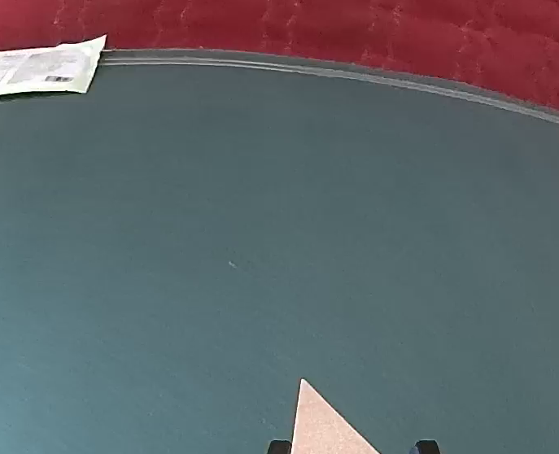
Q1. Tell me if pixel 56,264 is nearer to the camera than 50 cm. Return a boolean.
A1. true

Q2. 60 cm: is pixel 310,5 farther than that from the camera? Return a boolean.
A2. false

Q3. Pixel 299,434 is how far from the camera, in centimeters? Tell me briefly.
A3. Measured from the camera, pixel 299,434 is 10.0 cm away.

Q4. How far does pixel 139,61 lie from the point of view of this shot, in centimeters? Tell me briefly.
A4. From where the picture was taken, pixel 139,61 is about 40.9 cm away.

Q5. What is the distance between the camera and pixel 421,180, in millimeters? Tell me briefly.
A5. The estimated depth of pixel 421,180 from the camera is 301 mm.

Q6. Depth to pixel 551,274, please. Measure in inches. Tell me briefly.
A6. Relative to the camera, pixel 551,274 sits at a depth of 9.6 in.

